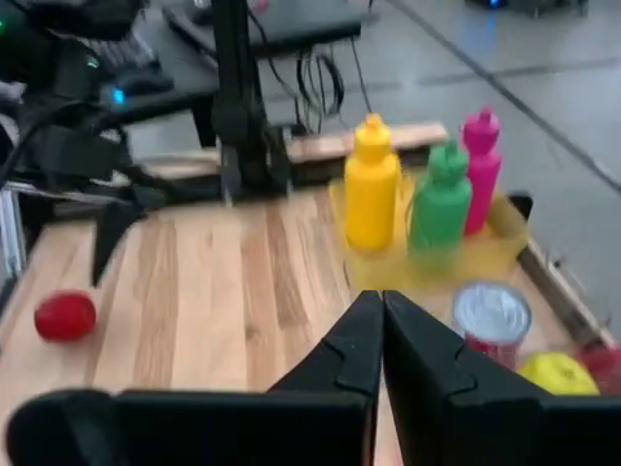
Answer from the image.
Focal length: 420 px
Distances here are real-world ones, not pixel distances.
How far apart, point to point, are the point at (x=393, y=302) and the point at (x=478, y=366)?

Around 3.2 cm.

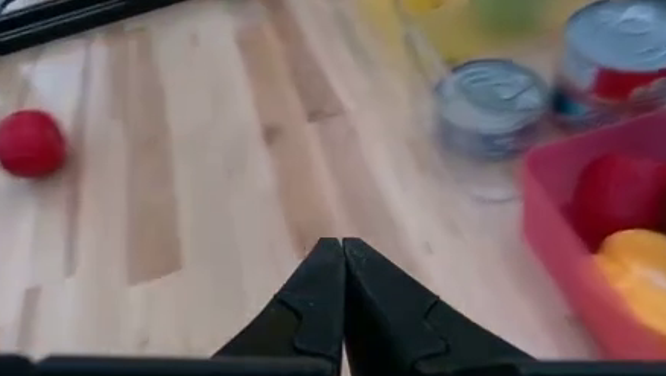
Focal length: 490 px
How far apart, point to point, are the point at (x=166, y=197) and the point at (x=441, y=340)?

Around 39.7 cm.

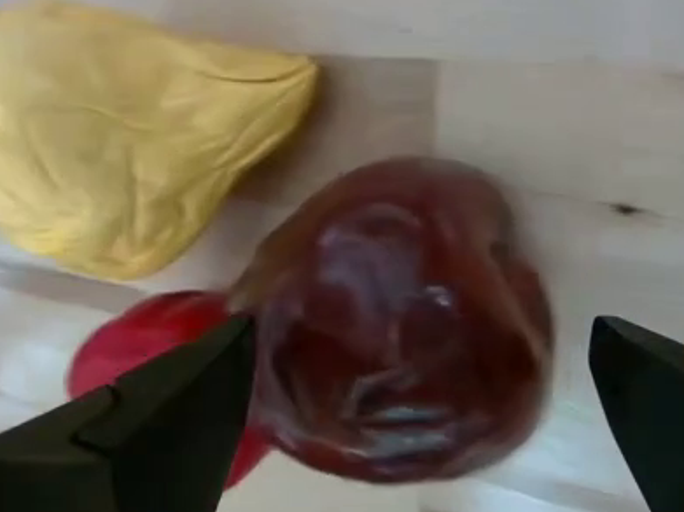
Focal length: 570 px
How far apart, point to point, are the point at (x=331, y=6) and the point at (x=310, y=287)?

Around 8.0 cm.

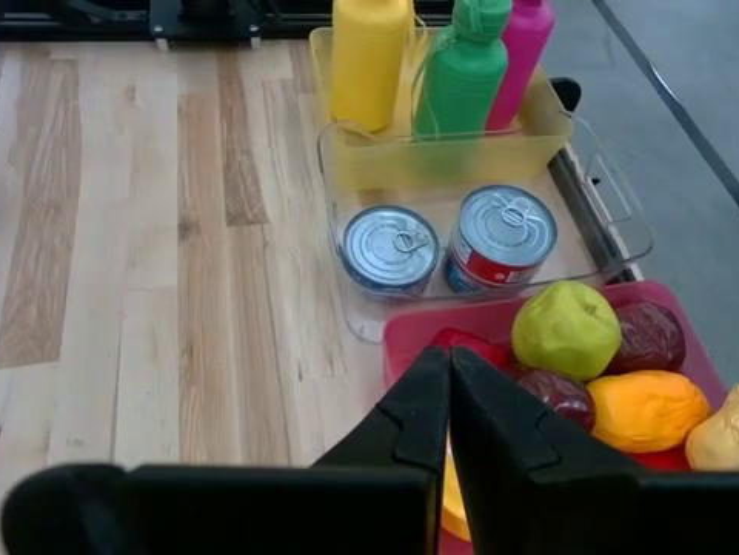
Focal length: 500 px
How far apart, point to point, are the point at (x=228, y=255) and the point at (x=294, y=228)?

Around 6.7 cm.

